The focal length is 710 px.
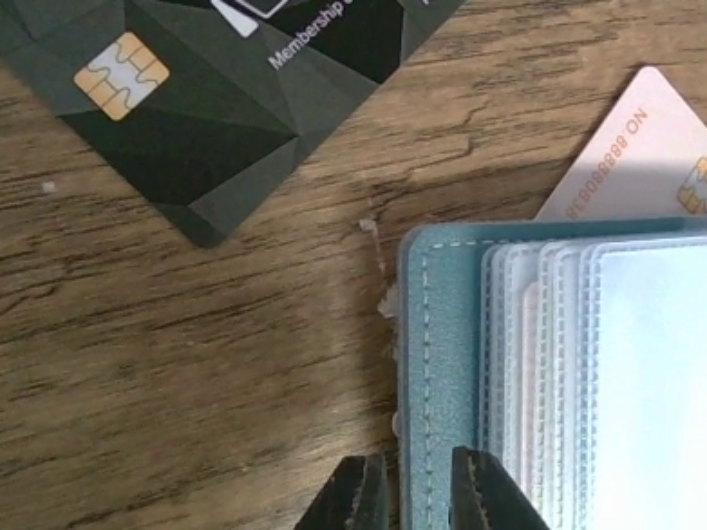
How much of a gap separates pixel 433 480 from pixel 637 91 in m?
0.082

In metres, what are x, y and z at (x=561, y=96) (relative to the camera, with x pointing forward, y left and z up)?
(0.128, -0.039, 0.031)

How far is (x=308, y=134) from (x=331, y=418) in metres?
0.046

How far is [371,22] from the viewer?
0.116 meters

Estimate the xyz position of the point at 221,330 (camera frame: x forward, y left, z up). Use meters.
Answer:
(0.112, 0.020, -0.010)

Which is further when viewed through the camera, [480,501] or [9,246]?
[9,246]

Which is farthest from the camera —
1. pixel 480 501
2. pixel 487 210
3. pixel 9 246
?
pixel 487 210

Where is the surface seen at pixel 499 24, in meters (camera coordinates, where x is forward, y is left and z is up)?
(0.123, -0.026, 0.043)

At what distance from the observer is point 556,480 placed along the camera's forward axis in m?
0.107

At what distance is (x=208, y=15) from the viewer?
10.8 cm

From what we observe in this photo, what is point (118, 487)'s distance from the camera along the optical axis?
0.109 m

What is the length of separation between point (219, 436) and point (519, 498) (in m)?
0.053

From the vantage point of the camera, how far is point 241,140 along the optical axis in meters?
0.111

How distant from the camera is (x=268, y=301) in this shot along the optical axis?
0.114 meters

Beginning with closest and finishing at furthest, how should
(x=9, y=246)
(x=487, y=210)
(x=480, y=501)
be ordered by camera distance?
(x=480, y=501)
(x=9, y=246)
(x=487, y=210)

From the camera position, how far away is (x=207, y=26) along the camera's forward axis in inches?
4.25

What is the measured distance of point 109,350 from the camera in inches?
4.22

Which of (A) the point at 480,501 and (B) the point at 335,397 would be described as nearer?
(A) the point at 480,501

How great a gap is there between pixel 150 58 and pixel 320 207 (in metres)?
0.034

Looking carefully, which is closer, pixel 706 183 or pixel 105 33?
pixel 105 33

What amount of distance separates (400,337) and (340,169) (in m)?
0.029

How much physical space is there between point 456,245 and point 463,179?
0.059 ft

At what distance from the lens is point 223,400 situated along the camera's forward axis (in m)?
0.112
